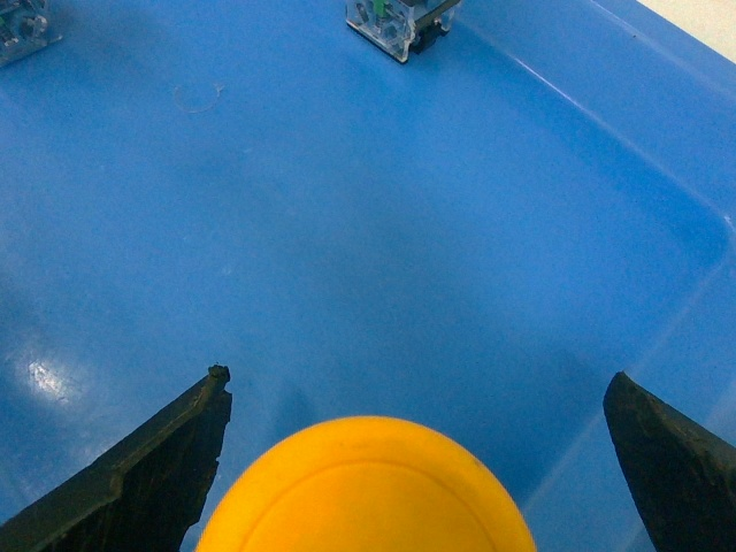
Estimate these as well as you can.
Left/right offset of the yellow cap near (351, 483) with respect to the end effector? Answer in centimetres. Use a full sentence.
The lateral shift required before the jaws line up with the yellow cap near (351, 483) is 1.2 cm left.

